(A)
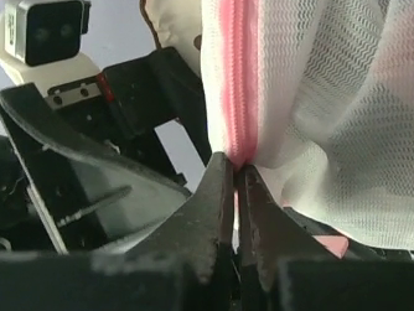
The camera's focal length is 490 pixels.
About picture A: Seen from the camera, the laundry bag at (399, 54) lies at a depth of 12.6 cm.
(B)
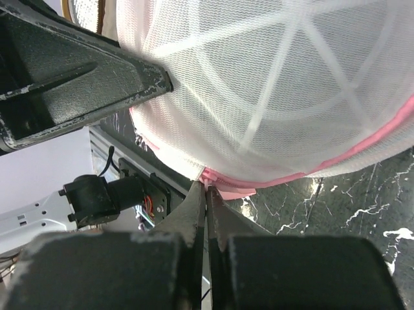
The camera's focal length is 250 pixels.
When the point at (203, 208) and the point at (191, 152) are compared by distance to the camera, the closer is the point at (203, 208).
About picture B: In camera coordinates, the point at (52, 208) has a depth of 40.5 cm.
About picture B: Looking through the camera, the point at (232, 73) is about 11.4 cm away.
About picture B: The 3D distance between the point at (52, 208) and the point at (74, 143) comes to 36.5 cm.
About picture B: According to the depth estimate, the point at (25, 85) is 12.5 cm from the camera.
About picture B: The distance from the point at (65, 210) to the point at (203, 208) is 39.1 cm.
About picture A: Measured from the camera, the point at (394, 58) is 12.6 cm away.
